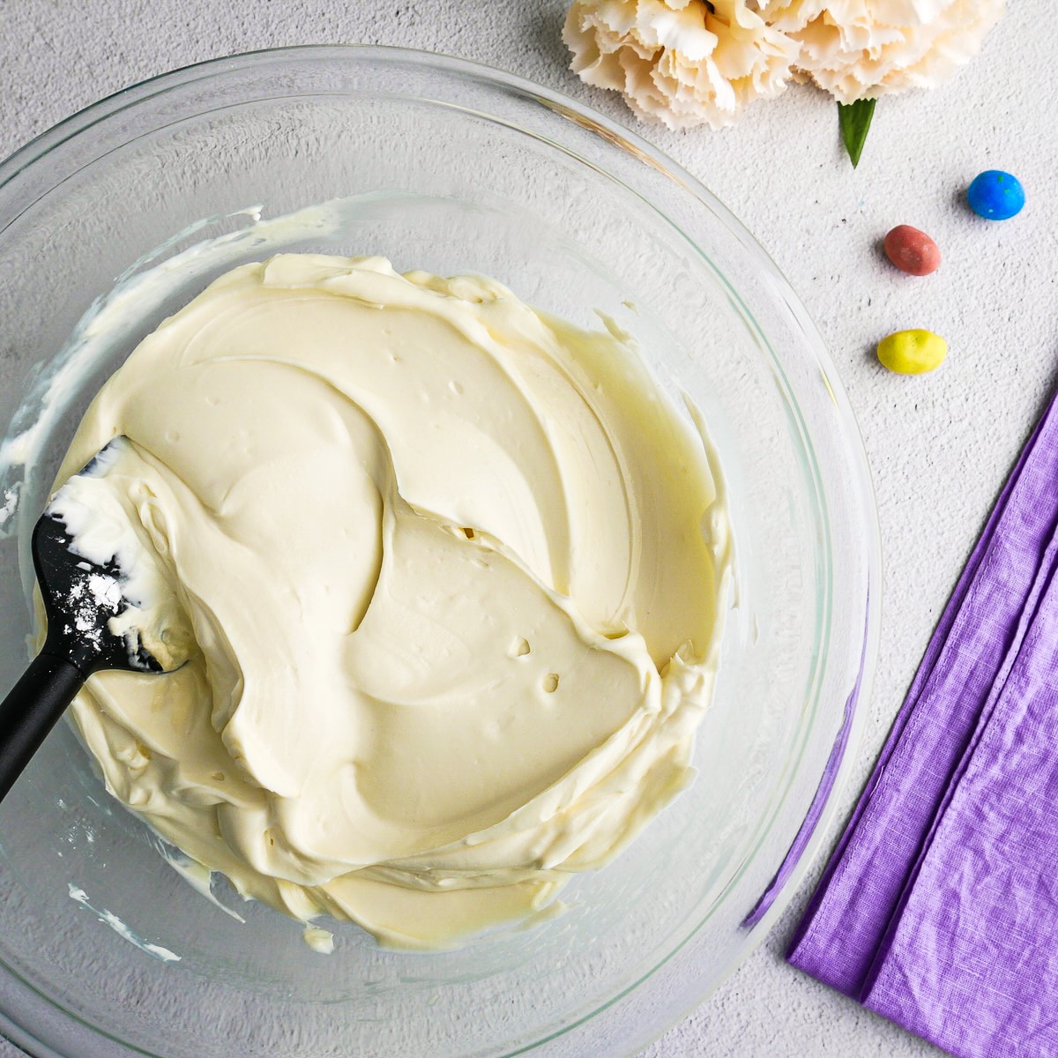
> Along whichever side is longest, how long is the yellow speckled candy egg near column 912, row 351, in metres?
0.019 m
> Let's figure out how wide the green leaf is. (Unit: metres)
0.009 m
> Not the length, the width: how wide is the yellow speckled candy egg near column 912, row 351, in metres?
0.012 m
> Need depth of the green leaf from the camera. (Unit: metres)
0.437 m
